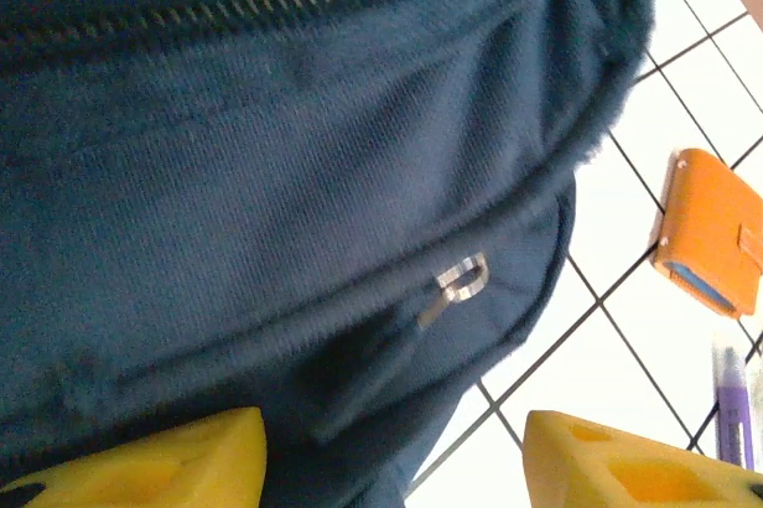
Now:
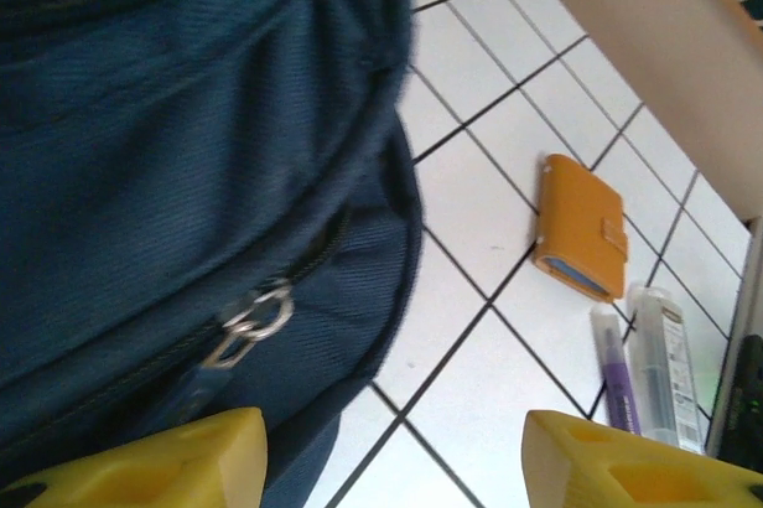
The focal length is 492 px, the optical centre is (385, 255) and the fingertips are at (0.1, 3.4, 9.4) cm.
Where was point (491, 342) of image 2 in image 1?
[596, 343]
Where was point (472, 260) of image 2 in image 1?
[586, 254]
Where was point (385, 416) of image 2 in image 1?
[481, 404]
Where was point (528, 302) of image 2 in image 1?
[642, 307]
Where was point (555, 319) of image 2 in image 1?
[670, 328]
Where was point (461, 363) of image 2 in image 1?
[562, 361]
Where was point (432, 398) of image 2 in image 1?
[526, 393]
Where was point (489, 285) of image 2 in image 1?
[602, 283]
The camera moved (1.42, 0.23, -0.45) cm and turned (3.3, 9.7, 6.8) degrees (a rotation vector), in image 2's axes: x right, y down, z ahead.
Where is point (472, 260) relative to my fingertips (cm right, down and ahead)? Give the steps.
In image 1: (586, 254)
Lens distortion: small
Corrected for the turn = (586, 254) rotated by (-3.3, -9.7, -6.8) degrees = (495, 264)
Parallax in x = 495 - 472 = 23 px
Pixels from centre = 495 - 385 = 110 px
Depth = (focal length * move right - pixels from centre * move ahead) / parallax = (492 * 1.42 - 110 * (-0.45)) / 23 = (698.64 - (-49.5)) / 23 = 748.14 / 23 = 32.5 cm
Right of the camera = (x - centre x) * depth / focal length = (472 - 385) * 32.5 / 492 = 5.7 cm
Down from the camera = (y - centre y) * depth / focal length = (260 - 255) * 32.5 / 492 = 0.3 cm
From the fingertips = (right, down, depth) - fingertips = (5.7, 0.3, 32.5) - (0.1, 3.4, 9.4) = (5.6, -3.1, 23.1) cm
Would closing now pinch that exact spot? no
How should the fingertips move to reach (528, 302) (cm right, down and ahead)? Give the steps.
In image 1: (642, 307)
Lens distortion: small
Corrected for the turn = (642, 307) rotated by (-3.3, -9.7, -6.8) degrees = (551, 307)
Parallax in x = 551 - 528 = 23 px
Pixels from centre = 551 - 385 = 166 px
Depth = (focal length * move right - pixels from centre * move ahead) / parallax = (492 * 1.42 - 166 * (-0.45)) / 23 = (698.64 - (-74.7)) / 23 = 773.34 / 23 = 33.6 cm
Right of the camera = (x - centre x) * depth / focal length = (528 - 385) * 33.6 / 492 = 9.8 cm
Down from the camera = (y - centre y) * depth / focal length = (302 - 255) * 33.6 / 492 = 3.2 cm
From the fingertips = (right, down, depth) - fingertips = (9.8, 3.2, 33.6) - (0.1, 3.4, 9.4) = (9.7, -0.2, 24.2) cm
Would closing now pinch that exact spot? no
